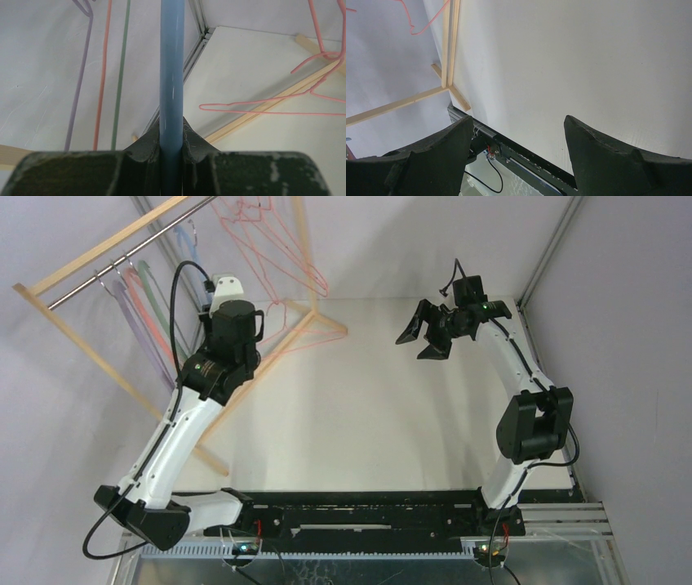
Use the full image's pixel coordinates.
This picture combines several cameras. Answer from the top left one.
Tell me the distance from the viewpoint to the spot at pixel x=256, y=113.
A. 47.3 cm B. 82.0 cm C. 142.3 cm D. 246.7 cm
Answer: A
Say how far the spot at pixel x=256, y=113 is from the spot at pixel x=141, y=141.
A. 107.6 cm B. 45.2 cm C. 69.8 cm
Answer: B
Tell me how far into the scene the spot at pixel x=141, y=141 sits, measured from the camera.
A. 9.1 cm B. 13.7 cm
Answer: A
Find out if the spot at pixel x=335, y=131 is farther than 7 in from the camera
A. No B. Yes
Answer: B
